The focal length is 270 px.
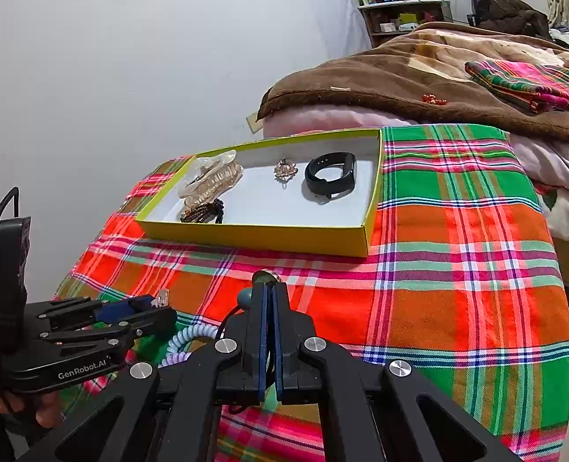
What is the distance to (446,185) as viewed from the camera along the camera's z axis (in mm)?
222

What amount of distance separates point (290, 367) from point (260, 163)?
31.5cm

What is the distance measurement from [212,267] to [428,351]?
0.639 ft

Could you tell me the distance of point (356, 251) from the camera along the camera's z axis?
0.652 ft

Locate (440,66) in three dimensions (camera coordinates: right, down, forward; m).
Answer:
(0.418, -0.421, 0.527)

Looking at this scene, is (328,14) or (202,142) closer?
(202,142)

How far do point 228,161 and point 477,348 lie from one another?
31.3 cm

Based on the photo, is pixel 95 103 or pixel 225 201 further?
pixel 95 103

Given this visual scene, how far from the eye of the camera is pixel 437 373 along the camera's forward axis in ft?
0.40

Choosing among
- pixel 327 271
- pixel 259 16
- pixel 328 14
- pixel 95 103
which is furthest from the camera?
pixel 328 14

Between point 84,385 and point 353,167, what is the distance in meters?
0.35

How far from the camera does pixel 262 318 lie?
97mm

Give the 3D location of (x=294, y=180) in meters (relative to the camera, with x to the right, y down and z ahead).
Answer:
(0.012, -0.057, 0.305)

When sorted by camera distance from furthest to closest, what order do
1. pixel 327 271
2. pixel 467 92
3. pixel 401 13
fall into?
1. pixel 401 13
2. pixel 467 92
3. pixel 327 271

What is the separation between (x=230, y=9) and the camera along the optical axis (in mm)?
953

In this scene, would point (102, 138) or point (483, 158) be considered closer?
point (483, 158)

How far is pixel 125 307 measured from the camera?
0.641ft

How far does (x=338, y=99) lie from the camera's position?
0.45 m

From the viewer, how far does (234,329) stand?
0.09m

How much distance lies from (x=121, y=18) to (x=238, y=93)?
66.1cm

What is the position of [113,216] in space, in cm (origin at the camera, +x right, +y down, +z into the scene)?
(-31.0, -2.4, 42.3)

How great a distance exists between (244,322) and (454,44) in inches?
42.51

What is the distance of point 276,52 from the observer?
1221 millimetres
